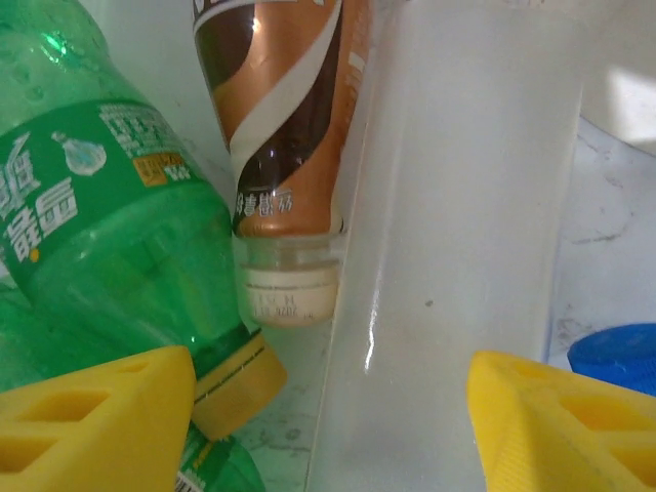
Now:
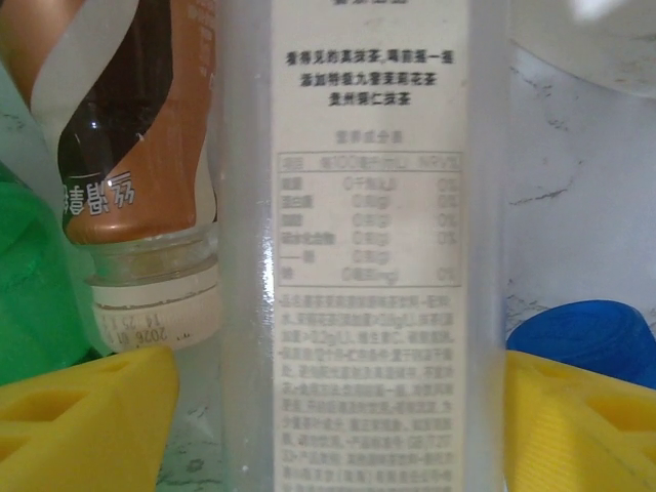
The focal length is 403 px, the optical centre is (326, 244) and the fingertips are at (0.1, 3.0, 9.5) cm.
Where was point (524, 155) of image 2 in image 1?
[584, 204]
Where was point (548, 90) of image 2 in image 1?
[607, 154]
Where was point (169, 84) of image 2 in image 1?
[327, 127]
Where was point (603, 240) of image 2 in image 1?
[651, 279]
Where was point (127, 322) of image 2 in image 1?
[271, 299]
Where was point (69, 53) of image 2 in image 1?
[267, 107]
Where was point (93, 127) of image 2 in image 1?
[271, 156]
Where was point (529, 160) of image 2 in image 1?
[589, 208]
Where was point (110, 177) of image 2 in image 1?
[276, 191]
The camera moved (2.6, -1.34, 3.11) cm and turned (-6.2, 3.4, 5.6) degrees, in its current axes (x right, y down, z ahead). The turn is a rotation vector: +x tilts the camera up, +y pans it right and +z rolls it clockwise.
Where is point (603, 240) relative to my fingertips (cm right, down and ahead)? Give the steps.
In image 1: (651, 279)
Lens distortion: small
With the camera's turn undone = (651, 279) rotated by (6.2, -3.4, -5.6) degrees = (613, 205)
Disparity in y = 205 - 240 = -35 px
Pixels from centre = 205 - 244 = -39 px
Depth = (focal length * move down - pixels from centre * move ahead) / disparity = (403 * (-1.34) - (-39) * 3.11) / (-35) = (-540.02 - (-121.29)) / (-35) = -418.73 / (-35) = 12.0 cm
Right of the camera: about 8.4 cm
Down from the camera: about -0.1 cm
Offset = (right, down, depth) - fingertips = (8.4, -0.1, 12.0) - (0.1, 3.0, 9.5) = (8.3, -3.1, 2.5) cm
Would closing now pinch that exact spot? no
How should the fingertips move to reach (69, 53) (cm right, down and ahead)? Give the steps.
In image 1: (267, 107)
Lens distortion: small
With the camera's turn undone = (267, 107) rotated by (6.2, -3.4, -5.6) degrees = (223, 62)
Disparity in x = 223 - 69 = 154 px
Pixels from centre = 223 - 326 = -103 px
Depth = (focal length * move right - pixels from centre * move ahead) / disparity = (403 * 2.6 - (-103) * 3.11) / 154 = (1047.8 - (-320.33)) / 154 = 1368.13 / 154 = 8.9 cm
Right of the camera = (x - centre x) * depth / focal length = (69 - 326) * 8.9 / 403 = -5.7 cm
Down from the camera = (y - centre y) * depth / focal length = (53 - 244) * 8.9 / 403 = -4.2 cm
Offset = (right, down, depth) - fingertips = (-5.7, -4.2, 8.9) - (0.1, 3.0, 9.5) = (-5.8, -7.2, -0.6) cm
Would closing now pinch that exact spot? no
